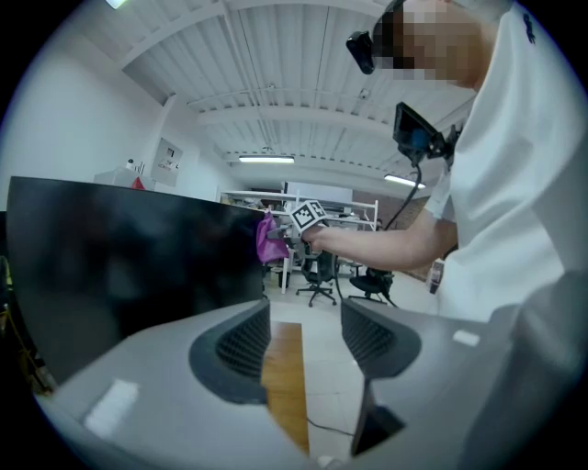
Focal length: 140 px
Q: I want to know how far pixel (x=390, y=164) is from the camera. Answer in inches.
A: 104.8 in
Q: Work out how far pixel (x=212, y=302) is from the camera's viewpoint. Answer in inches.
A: 10.7 in
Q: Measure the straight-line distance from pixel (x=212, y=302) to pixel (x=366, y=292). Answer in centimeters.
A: 175.1 cm
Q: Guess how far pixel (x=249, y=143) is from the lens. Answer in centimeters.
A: 254.3 cm
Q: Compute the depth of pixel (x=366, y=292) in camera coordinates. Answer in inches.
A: 61.0 in
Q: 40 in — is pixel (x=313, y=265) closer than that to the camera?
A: no
